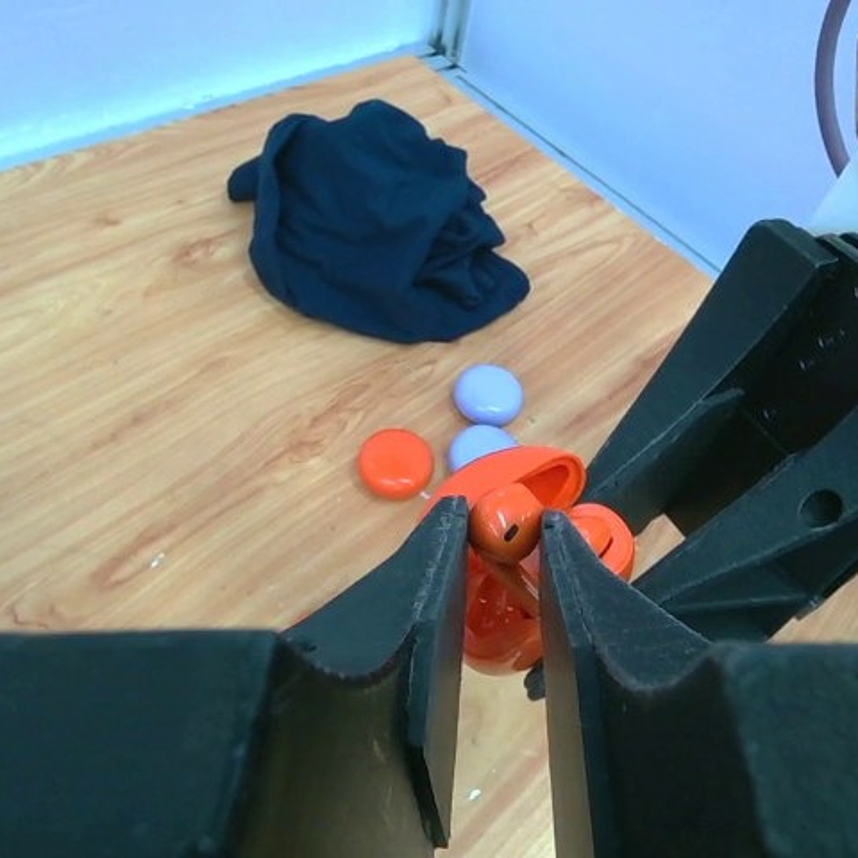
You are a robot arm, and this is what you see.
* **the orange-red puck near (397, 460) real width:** 47 millimetres
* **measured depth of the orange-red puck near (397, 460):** 445 millimetres
